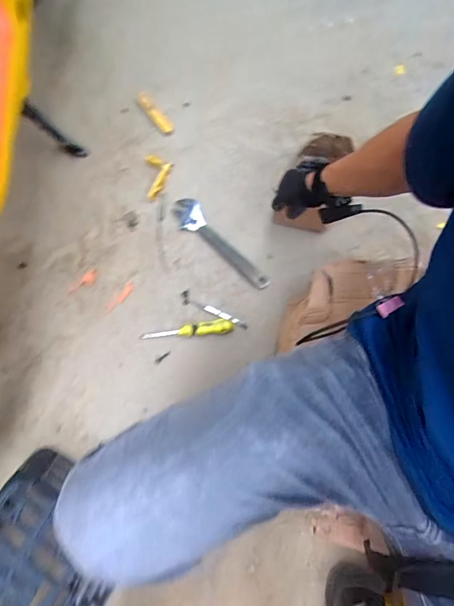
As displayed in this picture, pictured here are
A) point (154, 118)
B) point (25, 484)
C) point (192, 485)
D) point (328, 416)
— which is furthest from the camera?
point (154, 118)

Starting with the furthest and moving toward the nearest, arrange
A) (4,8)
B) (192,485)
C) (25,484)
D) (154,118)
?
(154,118), (4,8), (25,484), (192,485)

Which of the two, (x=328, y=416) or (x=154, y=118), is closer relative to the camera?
(x=328, y=416)

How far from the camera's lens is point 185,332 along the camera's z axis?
30.74 inches

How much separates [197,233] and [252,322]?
259mm

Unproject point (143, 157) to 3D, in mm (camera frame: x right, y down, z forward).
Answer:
(-217, -374, 944)

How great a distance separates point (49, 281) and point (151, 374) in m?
0.331

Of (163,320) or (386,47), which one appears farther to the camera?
(386,47)

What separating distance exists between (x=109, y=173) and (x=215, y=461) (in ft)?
2.765

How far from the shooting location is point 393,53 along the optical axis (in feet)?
3.422

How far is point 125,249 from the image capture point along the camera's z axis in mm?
854

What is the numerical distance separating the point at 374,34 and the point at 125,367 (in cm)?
107.1

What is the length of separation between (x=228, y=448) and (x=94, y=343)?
1.858ft

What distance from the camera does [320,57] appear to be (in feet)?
3.262

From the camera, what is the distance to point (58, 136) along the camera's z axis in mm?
917

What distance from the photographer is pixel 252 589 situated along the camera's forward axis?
657mm

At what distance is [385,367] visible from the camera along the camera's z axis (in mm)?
390

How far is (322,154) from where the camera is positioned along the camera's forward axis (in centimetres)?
90.6

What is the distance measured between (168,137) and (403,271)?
27.25 inches

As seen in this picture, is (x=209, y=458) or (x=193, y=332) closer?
(x=209, y=458)

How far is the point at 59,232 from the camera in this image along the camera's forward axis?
2.926 ft

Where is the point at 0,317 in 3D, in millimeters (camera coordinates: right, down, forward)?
(-512, 35, 789)

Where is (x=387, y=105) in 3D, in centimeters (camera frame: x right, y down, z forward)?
(46.3, -56.7, 109.4)
